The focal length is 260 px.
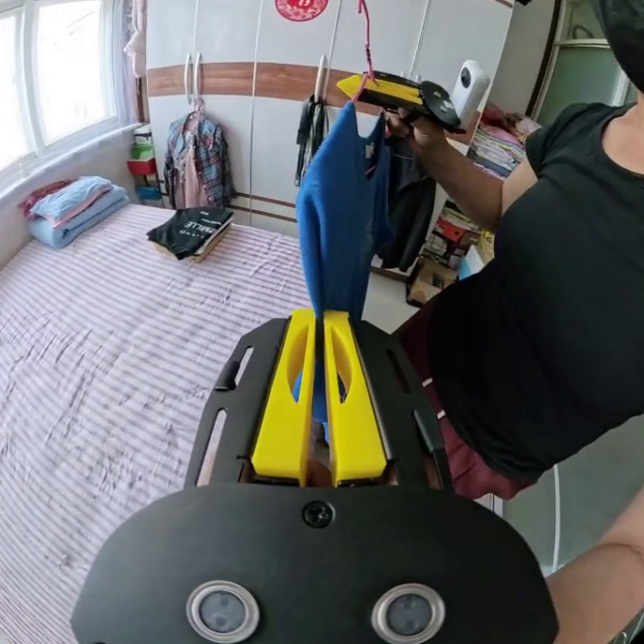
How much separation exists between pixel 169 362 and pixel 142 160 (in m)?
2.736

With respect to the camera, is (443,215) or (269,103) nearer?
(269,103)

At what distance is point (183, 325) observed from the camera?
3.984ft

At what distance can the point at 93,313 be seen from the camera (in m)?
1.130

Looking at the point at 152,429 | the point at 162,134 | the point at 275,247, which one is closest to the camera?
the point at 152,429

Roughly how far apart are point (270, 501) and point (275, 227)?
2848 millimetres

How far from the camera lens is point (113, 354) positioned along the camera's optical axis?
40.55 inches

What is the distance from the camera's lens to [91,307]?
3.760 feet

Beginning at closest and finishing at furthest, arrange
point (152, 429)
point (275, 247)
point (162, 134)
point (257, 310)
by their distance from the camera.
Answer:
1. point (152, 429)
2. point (257, 310)
3. point (275, 247)
4. point (162, 134)

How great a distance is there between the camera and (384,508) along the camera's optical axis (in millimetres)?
51

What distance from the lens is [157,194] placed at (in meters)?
2.513

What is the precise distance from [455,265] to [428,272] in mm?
405

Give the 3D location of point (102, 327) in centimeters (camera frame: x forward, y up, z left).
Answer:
(109.8, -4.3, 115.0)

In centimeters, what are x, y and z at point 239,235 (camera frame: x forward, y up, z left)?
(171.4, 59.5, 56.9)

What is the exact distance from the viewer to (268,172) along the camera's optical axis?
225.1 centimetres

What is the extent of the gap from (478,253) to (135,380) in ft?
9.607

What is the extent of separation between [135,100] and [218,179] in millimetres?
1714

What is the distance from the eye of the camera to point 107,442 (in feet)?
2.613

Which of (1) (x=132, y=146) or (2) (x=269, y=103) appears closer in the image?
(2) (x=269, y=103)

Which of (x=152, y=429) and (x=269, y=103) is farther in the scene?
(x=269, y=103)

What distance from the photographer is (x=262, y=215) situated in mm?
2629

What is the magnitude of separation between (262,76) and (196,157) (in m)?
0.944

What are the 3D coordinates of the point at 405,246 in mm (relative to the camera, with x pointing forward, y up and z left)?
(2292, 687, -768)
